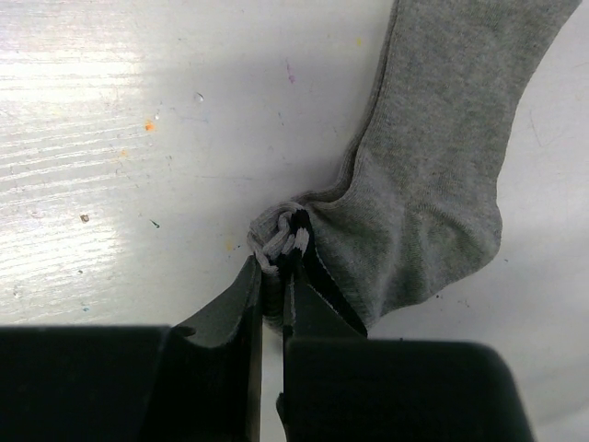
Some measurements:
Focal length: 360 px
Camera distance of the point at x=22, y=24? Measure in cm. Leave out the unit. 11.5
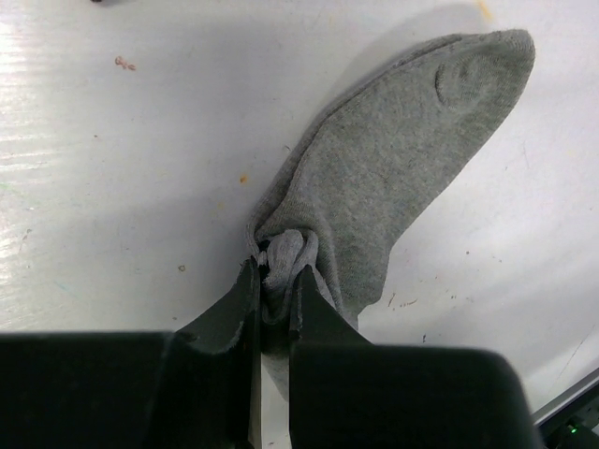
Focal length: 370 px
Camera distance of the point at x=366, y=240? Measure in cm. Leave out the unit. 18.3
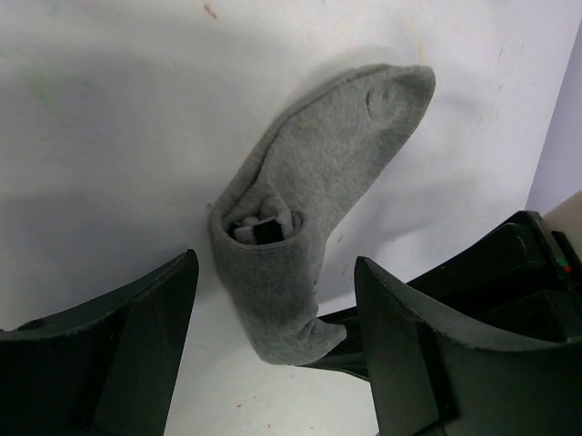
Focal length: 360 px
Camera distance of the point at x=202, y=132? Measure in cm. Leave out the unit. 14.3
